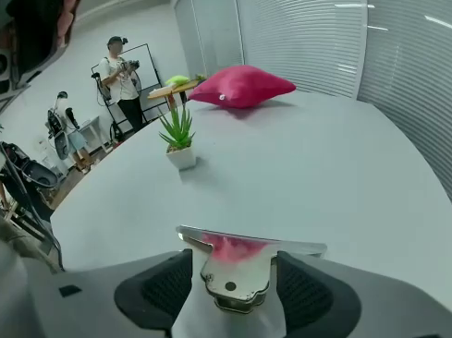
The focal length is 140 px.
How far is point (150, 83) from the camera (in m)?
2.45
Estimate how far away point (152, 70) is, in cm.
229.6
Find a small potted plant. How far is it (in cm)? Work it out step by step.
Position in the image: (180, 153)
Edges: (163, 139), (194, 135)
Apparent size = sqrt((194 - 163)^2 + (139 - 135)^2) = 31 px
Physical size ≈ 5.6 cm
Distance = focal length * physical size / apparent size = 140 * 5.6 / 31 = 25.3 cm
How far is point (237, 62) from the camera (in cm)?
125.6
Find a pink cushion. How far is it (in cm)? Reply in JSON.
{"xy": [242, 87], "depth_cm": 35.9}
